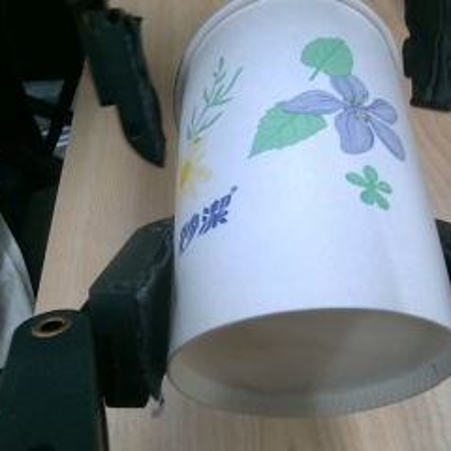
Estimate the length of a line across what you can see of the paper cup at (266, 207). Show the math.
Physical span ≈ 4.6 cm
Endpoints: (177, 207), (429, 207)
Span in pixels = 429 − 177 = 252 px
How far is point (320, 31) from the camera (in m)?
0.08
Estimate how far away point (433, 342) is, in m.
0.07
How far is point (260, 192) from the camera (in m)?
0.06
